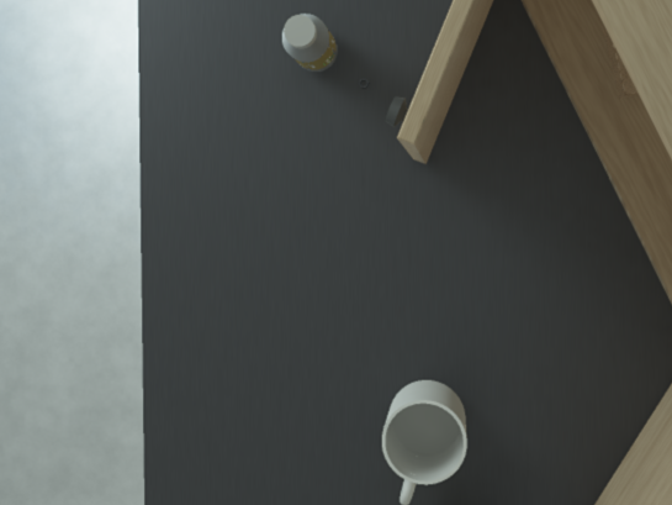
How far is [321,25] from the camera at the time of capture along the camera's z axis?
0.932 meters

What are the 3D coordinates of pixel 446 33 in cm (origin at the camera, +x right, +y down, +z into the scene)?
(8.2, -16.1, 70.0)

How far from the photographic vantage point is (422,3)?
100.4 cm

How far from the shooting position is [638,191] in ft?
3.190

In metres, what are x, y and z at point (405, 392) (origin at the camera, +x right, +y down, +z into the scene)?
(0.071, 0.144, 0.990)

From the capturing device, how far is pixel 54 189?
1960mm

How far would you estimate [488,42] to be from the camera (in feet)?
3.274

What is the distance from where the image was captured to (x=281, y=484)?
104.6cm

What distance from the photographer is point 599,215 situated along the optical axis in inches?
39.06

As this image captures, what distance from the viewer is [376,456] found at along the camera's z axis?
103.2cm

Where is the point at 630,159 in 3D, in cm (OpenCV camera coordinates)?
(30.1, -9.4, 97.2)

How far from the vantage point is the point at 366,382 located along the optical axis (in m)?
1.030
